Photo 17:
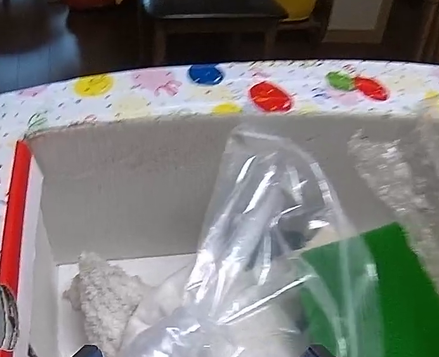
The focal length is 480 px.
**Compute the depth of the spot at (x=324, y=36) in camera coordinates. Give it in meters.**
Around 2.106 m

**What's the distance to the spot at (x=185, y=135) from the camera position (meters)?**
Around 0.253 m

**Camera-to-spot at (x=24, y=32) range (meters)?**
Around 2.090 m

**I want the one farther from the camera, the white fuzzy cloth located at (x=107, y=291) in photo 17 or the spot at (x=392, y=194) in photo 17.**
The white fuzzy cloth located at (x=107, y=291) in photo 17

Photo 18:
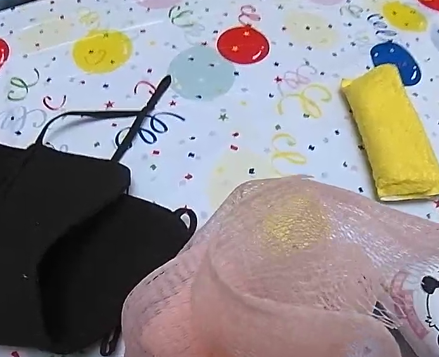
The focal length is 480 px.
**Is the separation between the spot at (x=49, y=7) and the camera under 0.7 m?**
Yes

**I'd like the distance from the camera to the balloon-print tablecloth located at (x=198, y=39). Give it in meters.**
Around 0.315 m

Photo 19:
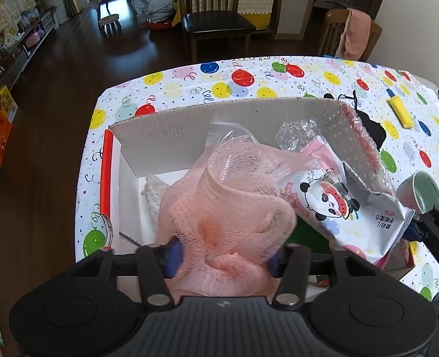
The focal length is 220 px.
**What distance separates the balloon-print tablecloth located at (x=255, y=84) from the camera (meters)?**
Around 0.382 m

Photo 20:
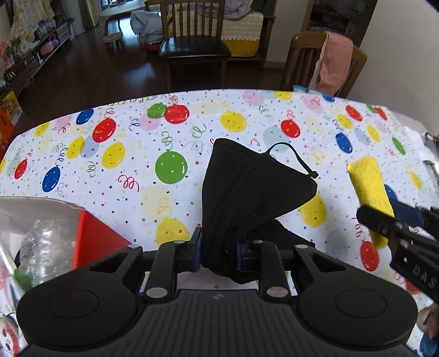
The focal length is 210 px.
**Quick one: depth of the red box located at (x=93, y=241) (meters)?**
Around 0.123 m

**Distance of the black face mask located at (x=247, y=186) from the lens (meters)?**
Around 0.147 m

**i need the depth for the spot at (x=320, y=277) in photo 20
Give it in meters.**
Around 0.060 m

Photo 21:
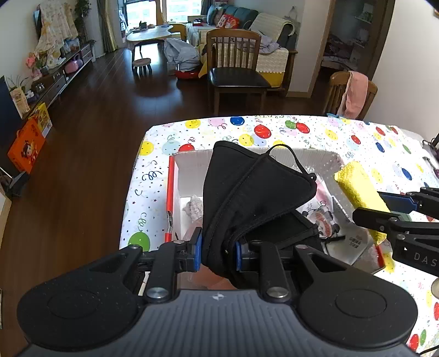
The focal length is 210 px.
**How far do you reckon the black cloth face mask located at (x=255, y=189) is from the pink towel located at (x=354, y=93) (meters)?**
Around 1.199 m

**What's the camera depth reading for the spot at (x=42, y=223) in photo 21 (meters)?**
Around 1.003 m

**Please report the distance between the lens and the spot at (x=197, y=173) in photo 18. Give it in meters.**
Around 0.251 m

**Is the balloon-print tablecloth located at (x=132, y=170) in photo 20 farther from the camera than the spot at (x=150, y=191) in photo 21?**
No

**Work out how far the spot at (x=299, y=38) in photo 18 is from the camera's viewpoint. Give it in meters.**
Around 0.320 m

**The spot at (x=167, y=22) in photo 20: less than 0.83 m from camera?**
No

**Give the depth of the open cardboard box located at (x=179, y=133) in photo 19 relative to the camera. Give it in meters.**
Around 0.234 m

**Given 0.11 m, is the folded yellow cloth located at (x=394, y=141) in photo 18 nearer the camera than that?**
No

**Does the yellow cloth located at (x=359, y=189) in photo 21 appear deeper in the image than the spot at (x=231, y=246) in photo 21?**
Yes

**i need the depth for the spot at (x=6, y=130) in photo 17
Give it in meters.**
Around 0.396 m

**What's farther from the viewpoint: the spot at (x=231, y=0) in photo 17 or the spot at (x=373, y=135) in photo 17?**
The spot at (x=231, y=0) in photo 17

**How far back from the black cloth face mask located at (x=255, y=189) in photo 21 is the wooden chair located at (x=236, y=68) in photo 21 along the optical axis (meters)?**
Around 1.333 m

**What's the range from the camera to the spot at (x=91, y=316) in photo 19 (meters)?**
Around 0.043 m

